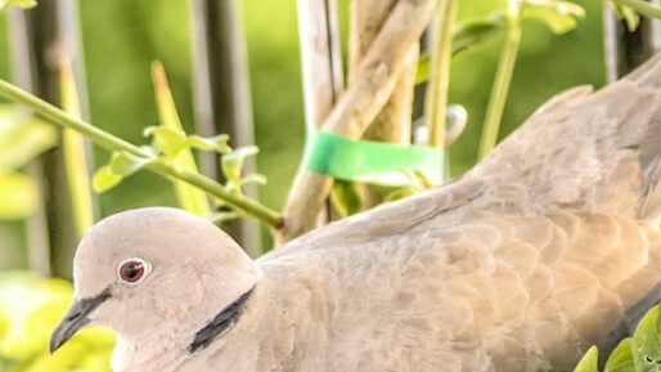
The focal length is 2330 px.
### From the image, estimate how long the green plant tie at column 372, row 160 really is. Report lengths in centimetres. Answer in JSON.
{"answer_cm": 5.4}

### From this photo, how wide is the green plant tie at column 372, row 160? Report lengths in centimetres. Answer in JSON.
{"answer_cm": 1.6}

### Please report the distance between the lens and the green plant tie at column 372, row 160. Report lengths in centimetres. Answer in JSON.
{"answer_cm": 88.6}

